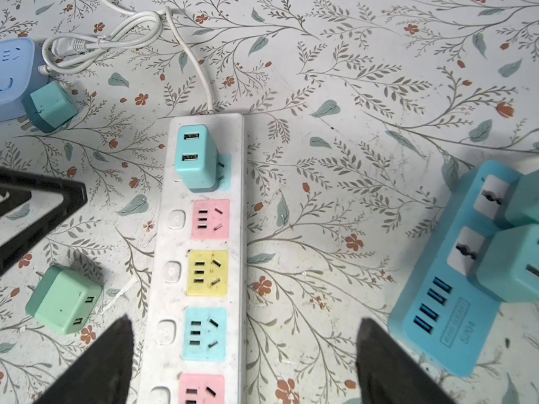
Input: If this image were rotated 180 degrees, which side of the gripper would the teal plug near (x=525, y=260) be on, left or right? Format: JSON
Output: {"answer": "left"}
Input: Suppose wrapping paper unrolled sideways across the frame reached the white power strip first and the teal plug second. Which edge, left or right, did it start at? Format: JSON
Output: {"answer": "left"}
Input: If this picture were rotated 90 degrees counterclockwise, which of the teal plug or the white power strip would be further left? Format: JSON
Output: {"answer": "the teal plug"}
